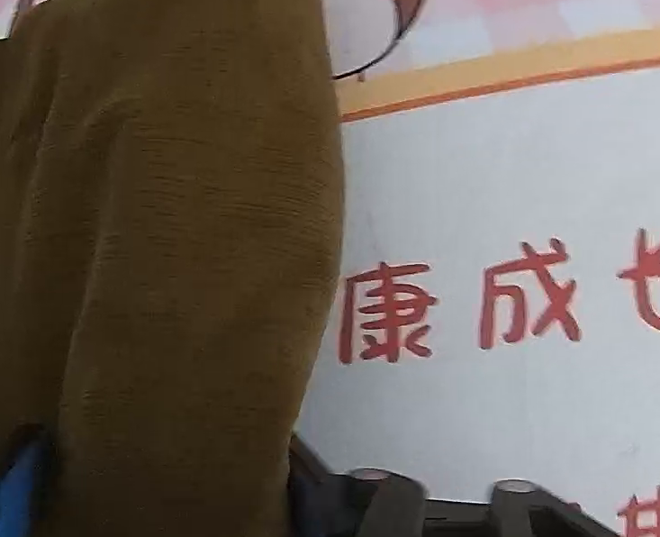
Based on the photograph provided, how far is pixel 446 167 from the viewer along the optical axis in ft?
0.60

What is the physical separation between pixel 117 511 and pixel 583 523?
0.07 meters

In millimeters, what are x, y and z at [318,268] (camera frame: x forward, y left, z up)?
(130, 2, 0)

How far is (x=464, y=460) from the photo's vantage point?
15.0 cm

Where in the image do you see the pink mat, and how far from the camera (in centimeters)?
[582,135], 17.3 centimeters

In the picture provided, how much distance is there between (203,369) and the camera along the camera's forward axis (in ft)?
0.37

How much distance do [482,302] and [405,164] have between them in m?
0.05

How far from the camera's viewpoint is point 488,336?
16.1cm

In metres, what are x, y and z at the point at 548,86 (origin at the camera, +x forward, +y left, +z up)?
(0.182, -0.065, 0.051)

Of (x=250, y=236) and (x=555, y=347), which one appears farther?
(x=555, y=347)

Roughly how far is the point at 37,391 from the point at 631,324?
13.4 cm

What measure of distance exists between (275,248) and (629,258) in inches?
3.55

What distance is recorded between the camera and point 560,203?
167 millimetres

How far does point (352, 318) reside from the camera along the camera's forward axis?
17.4 cm

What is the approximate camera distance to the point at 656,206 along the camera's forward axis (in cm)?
15.8

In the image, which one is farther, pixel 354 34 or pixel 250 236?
pixel 354 34

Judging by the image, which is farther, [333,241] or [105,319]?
[333,241]

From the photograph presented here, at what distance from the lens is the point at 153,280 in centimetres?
12.0
